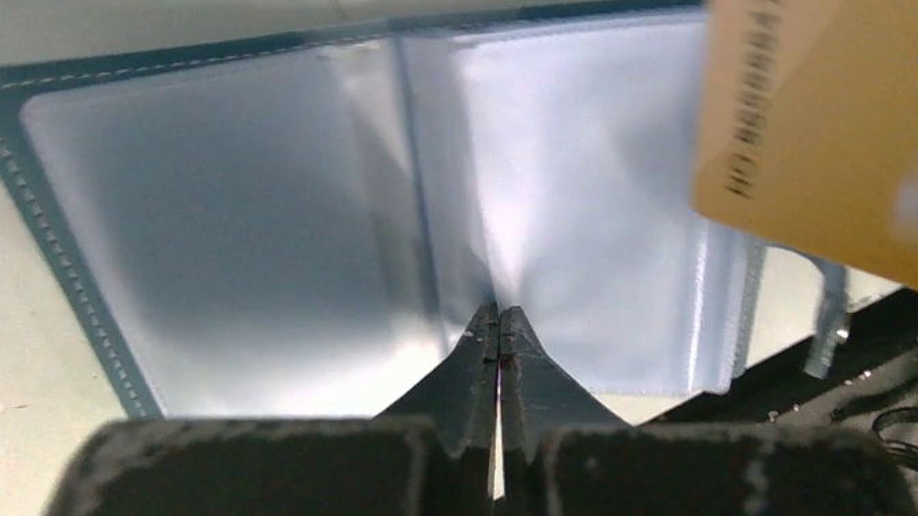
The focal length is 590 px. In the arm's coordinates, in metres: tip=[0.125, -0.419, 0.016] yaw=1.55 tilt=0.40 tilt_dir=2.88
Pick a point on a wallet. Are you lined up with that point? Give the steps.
Wallet: at (291, 191)
Spot straight below the gripper: (500, 322)
Offset right in the image ≈ -0.047 m
Offset up in the image ≈ 0.037 m
Image right, in the arm's axes = (cos(yaw), sin(yaw)) = (cos(1.55), sin(1.55)) = (0.021, 1.000)
Image up, in the arm's axes = (-sin(yaw), cos(yaw)) = (-1.000, 0.021)
Move = offset right · image right + offset up · image up = -0.047 · (0.021, 1.000) + 0.037 · (-1.000, 0.021) = (-0.038, -0.046) m
New position = tip + move = (0.125, -0.419) + (-0.038, -0.046) = (0.087, -0.465) m
Length of the move = √((-0.038)² + (-0.046)²) = 0.060 m
Lined up (within 0.02 m)? 0.060 ≥ 0.02, so no
